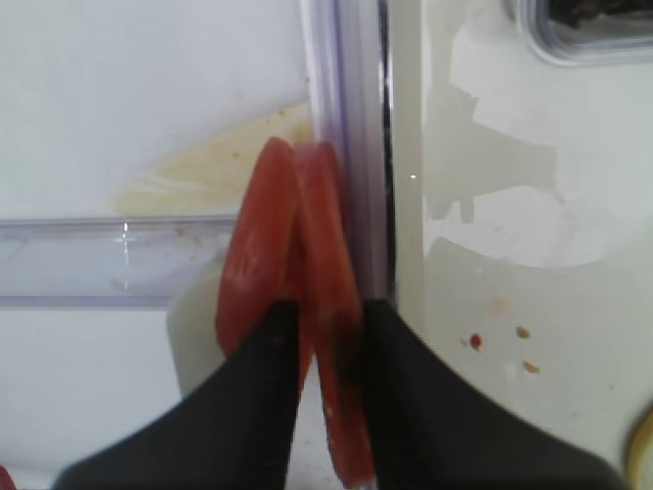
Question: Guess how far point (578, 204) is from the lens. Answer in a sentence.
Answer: The camera is separated from point (578, 204) by 0.148 m.

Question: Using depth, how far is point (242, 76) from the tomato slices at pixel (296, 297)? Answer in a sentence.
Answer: Between point (242, 76) and the tomato slices at pixel (296, 297), the distance is 0.072 m.

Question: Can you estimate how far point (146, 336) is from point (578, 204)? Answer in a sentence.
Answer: Going straight from point (578, 204) to point (146, 336) covers 0.156 m.

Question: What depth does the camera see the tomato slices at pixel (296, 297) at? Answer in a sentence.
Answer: The distance between the camera and the tomato slices at pixel (296, 297) comes out to 0.116 m.

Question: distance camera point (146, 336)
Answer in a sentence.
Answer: Measured from the camera, point (146, 336) is 0.190 m away.

